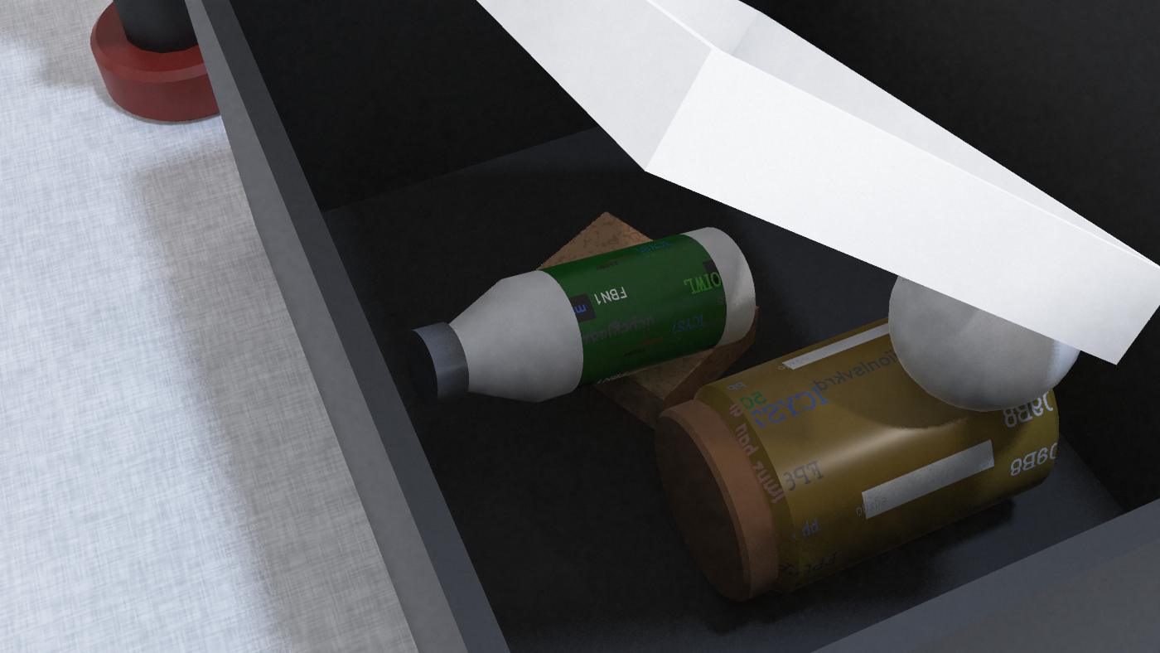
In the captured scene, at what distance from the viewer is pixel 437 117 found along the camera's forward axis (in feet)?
2.08

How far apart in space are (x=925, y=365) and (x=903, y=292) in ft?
0.09

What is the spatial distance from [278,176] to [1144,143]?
301mm

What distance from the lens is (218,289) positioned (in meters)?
0.62

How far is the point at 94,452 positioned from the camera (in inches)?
22.13

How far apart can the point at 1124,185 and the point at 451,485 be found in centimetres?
29.3

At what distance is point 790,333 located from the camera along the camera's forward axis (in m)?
0.59

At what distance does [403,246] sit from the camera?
633 millimetres

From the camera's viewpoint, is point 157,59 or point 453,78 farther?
point 157,59

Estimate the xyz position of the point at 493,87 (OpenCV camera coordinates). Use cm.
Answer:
(-4.3, -12.0, 63.4)

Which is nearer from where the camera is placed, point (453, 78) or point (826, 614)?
point (826, 614)

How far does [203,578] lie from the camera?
523 mm

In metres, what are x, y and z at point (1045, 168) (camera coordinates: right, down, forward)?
(0.186, -0.063, 0.506)

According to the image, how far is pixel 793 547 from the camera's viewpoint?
457 mm

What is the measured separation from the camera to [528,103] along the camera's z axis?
25.68 inches

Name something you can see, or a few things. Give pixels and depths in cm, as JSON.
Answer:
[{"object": "jar", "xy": [834, 463], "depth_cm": 45.6}]

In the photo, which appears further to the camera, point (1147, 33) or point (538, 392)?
point (538, 392)

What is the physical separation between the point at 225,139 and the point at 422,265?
0.15 meters
